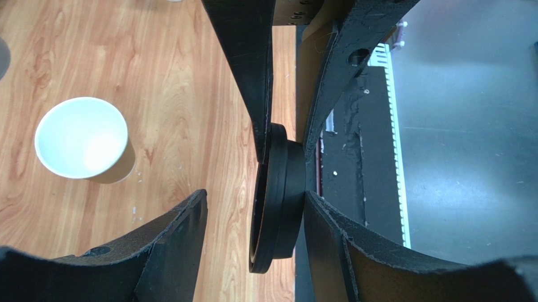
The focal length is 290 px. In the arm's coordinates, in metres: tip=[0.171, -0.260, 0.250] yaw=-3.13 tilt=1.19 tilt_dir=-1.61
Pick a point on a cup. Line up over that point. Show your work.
Cup: at (82, 144)
Spot straight below the gripper: (234, 233)
Offset right in the image ≈ -0.193 m
Offset up in the image ≈ 0.101 m
Image right, in the arm's axes = (cos(yaw), sin(yaw)) = (cos(-3.13), sin(-3.13)) = (-1.000, -0.012)
Image up, in the arm's axes = (-sin(yaw), cos(yaw)) = (0.012, -1.000)
Move = offset right · image right + offset up · image up = -0.193 · (-1.000, -0.012) + 0.101 · (0.012, -1.000) = (0.194, -0.099) m
New position = tip + move = (0.171, -0.260) + (0.194, -0.099) = (0.365, -0.359) m
Length of the move = √(0.194² + (-0.099)²) = 0.218 m
Already lined up (within 0.02 m)? 0.218 ≥ 0.02, so no
